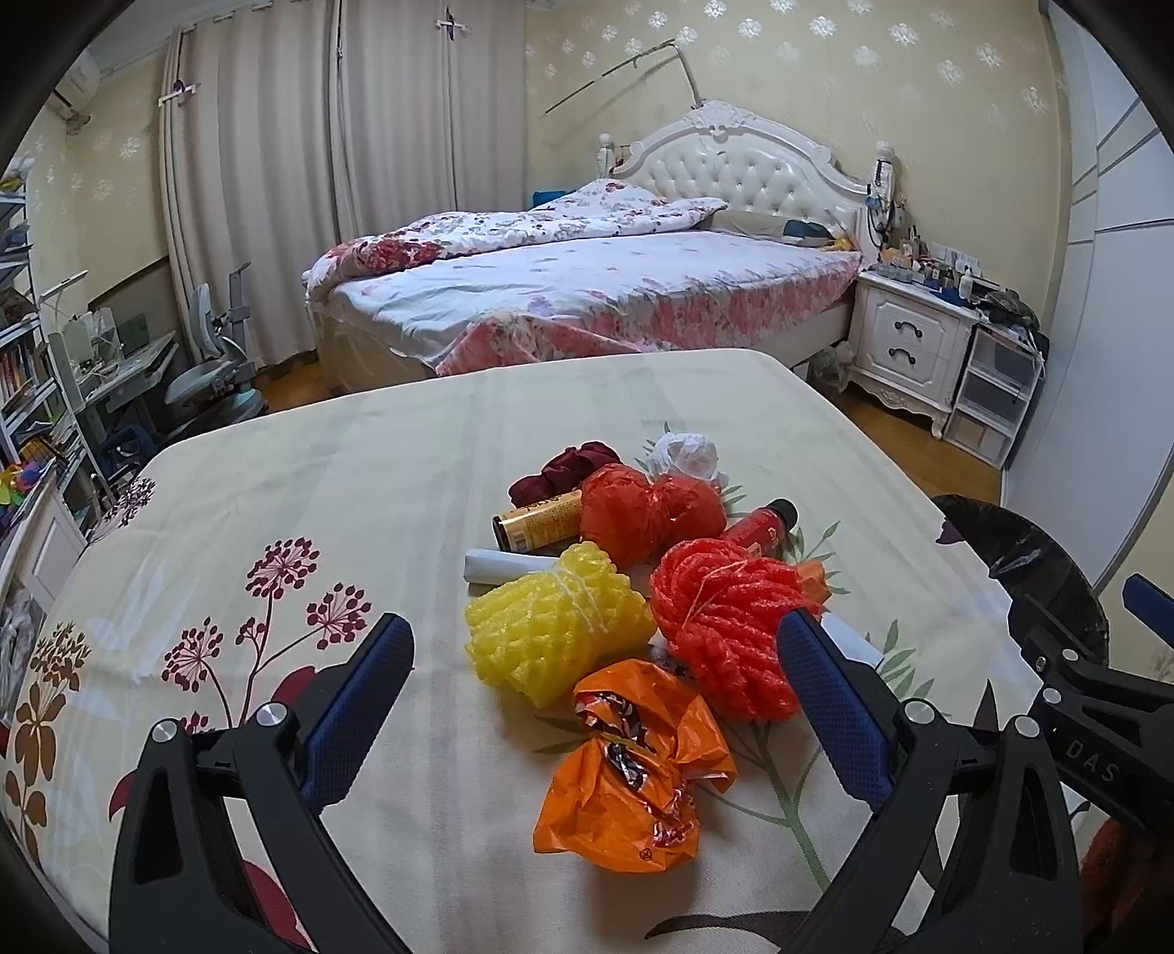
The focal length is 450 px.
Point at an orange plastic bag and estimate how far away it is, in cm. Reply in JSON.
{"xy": [633, 518], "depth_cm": 20.4}
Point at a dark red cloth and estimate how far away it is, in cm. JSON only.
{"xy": [572, 465], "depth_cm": 26.0}
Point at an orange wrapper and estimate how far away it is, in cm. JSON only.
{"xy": [617, 806], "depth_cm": 10.3}
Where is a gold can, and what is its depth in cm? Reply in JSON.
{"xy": [532, 528], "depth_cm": 22.7}
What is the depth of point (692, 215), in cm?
170.9
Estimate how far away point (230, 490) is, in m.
0.295
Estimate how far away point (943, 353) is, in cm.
129.1
